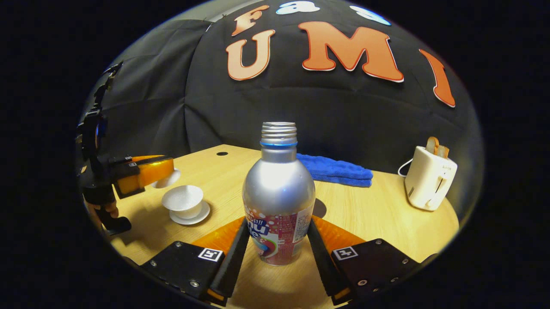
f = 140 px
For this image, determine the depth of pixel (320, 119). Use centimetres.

45.4 cm.

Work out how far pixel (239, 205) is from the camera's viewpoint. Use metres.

0.280 m.

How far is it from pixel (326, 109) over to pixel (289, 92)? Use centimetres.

15.5 cm.

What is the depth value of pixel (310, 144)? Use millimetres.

516 mm.

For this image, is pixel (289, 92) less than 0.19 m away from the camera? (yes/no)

No.

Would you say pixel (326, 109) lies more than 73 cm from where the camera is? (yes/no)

No.

